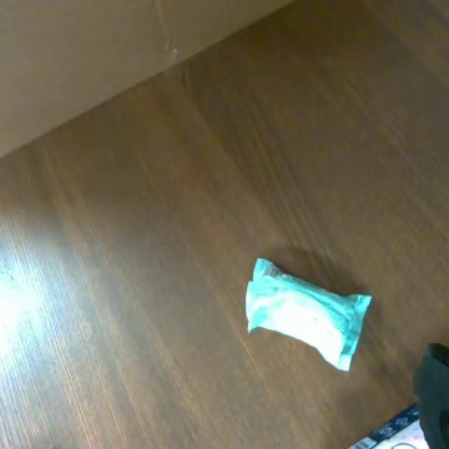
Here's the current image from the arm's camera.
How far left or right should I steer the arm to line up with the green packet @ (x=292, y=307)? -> right by 69 mm
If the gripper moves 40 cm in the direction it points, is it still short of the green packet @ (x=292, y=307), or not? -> no
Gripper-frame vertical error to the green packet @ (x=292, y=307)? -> down by 170 mm
